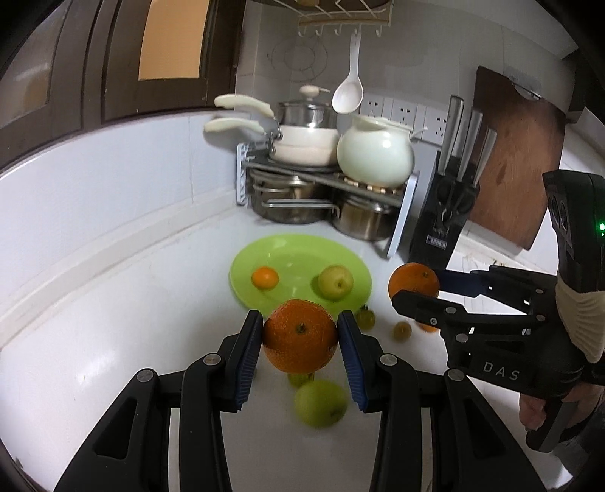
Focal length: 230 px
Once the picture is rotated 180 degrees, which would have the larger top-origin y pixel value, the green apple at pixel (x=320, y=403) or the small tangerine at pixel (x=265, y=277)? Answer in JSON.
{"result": "the small tangerine"}

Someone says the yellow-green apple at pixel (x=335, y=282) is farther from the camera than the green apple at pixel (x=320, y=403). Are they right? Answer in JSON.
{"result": "yes"}

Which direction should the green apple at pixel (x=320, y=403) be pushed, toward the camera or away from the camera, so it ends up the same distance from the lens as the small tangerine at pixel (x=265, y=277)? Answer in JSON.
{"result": "away from the camera"}

